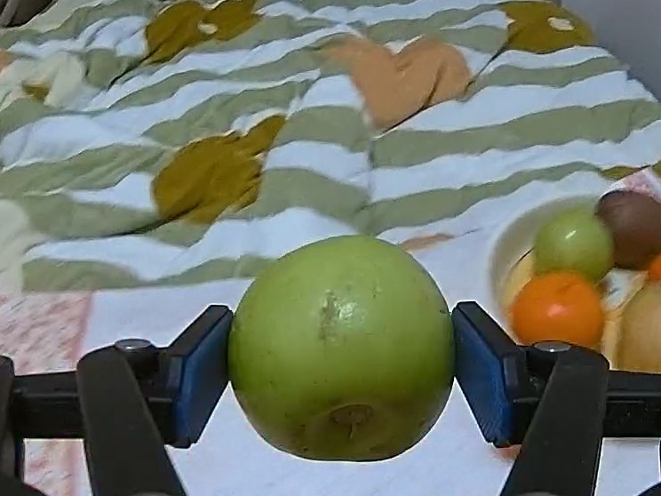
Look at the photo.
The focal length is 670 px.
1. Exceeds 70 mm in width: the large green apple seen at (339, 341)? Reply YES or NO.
NO
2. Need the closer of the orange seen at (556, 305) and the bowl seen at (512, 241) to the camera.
The orange
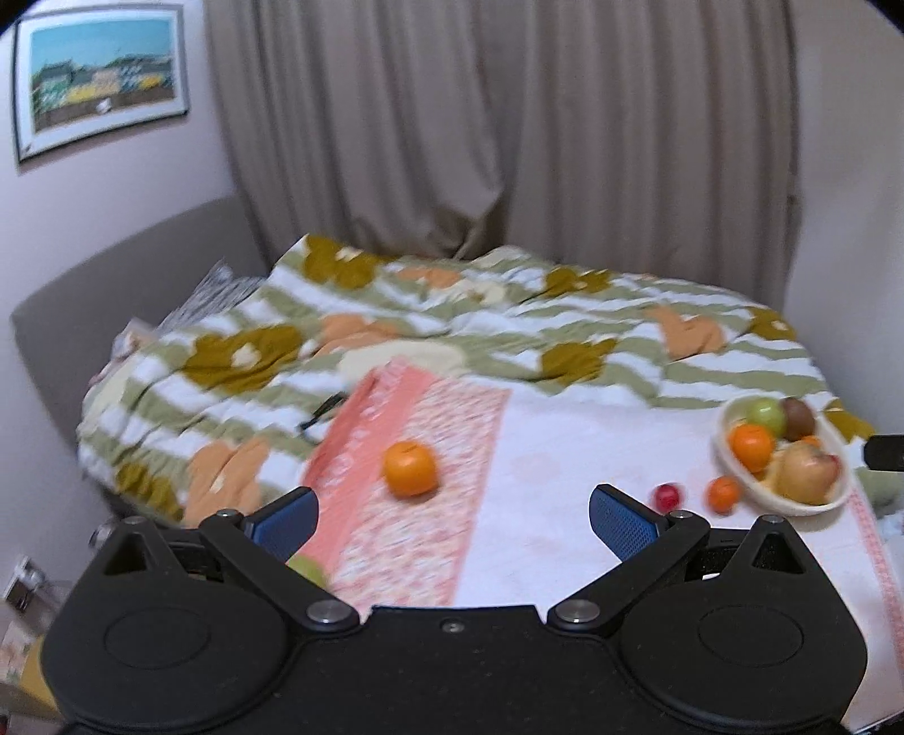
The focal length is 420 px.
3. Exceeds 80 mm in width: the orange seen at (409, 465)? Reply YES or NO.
NO
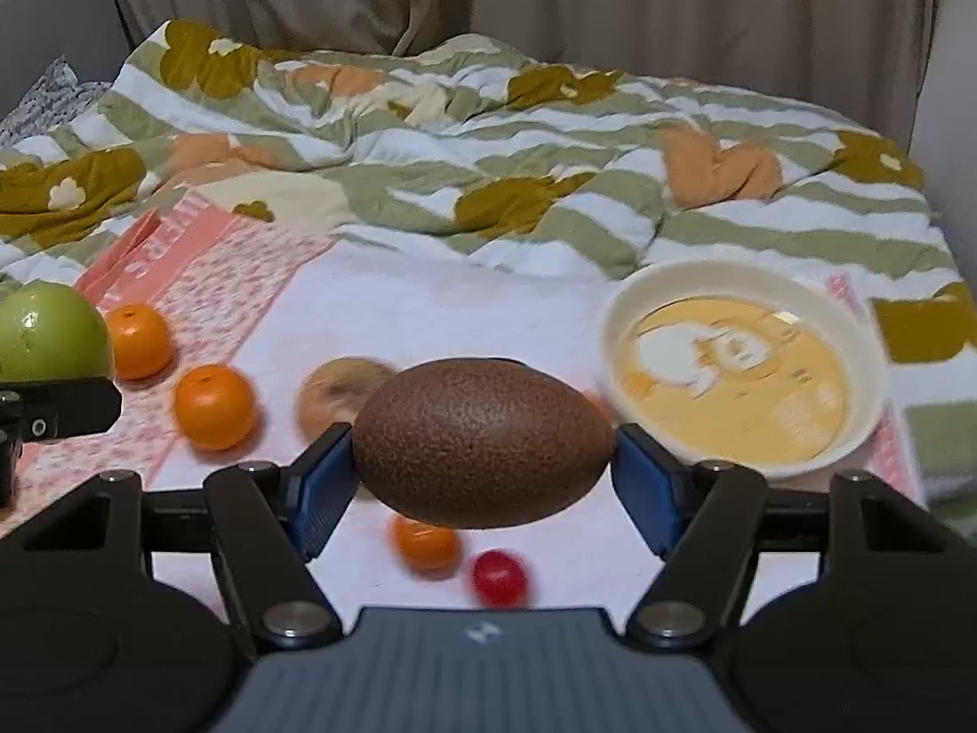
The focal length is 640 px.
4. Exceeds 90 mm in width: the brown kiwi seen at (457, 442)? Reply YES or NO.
NO
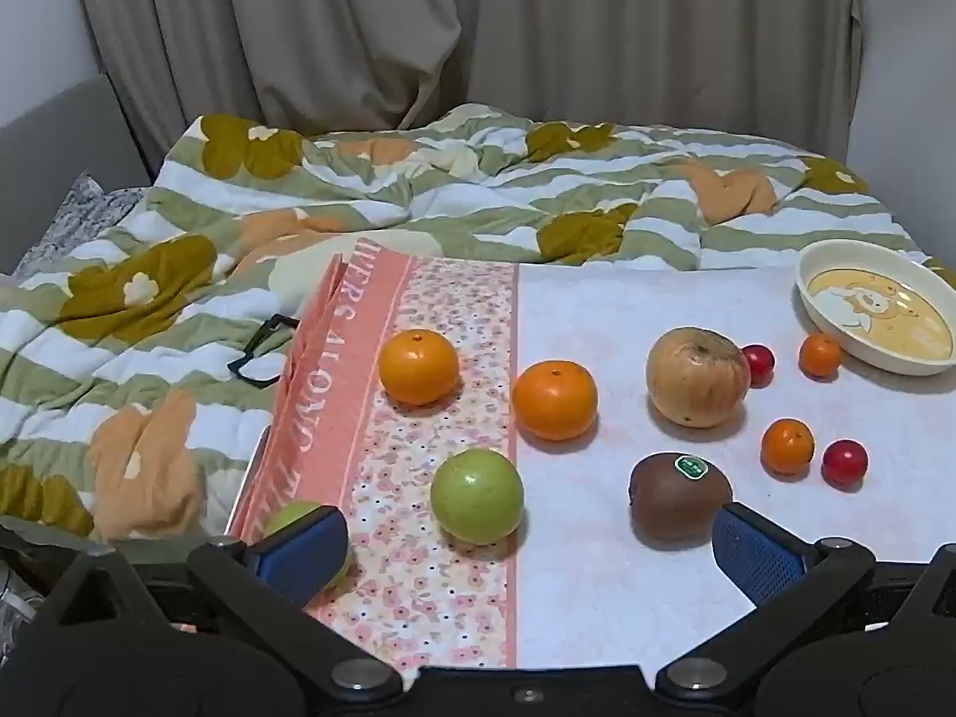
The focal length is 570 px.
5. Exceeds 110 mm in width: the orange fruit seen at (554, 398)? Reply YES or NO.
NO
